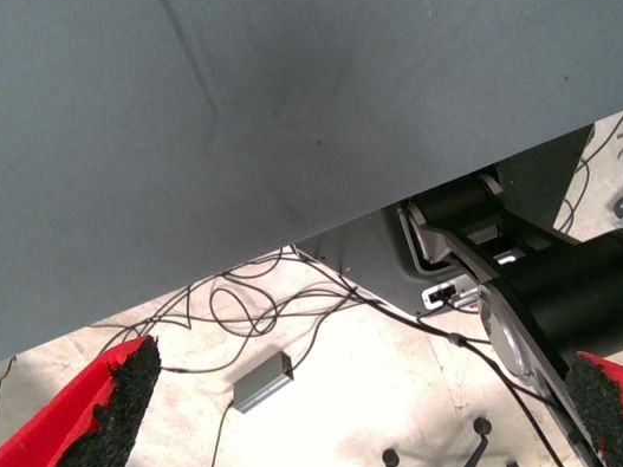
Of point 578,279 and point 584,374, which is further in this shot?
point 578,279

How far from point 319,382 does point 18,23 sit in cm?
150.5

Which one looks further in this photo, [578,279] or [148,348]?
[578,279]

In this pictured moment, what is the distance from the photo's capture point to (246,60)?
174mm

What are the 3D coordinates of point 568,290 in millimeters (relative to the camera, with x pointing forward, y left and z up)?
(466, -266, -59)

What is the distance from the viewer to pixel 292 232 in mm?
213

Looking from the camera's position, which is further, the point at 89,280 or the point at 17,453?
the point at 89,280

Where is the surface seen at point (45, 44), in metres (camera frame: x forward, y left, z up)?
(0.162, 0.092, 0.065)

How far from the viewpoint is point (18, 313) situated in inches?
8.39

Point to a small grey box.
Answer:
(260, 382)

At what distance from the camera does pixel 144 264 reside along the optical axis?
0.688ft

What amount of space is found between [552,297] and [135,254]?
1.388 feet

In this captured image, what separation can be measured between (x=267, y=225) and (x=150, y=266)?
0.057 meters

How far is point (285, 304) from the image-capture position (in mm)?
1362

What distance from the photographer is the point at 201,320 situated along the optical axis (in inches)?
53.22

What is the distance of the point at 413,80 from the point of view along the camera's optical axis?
0.187 metres

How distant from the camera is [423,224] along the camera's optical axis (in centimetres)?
83.6
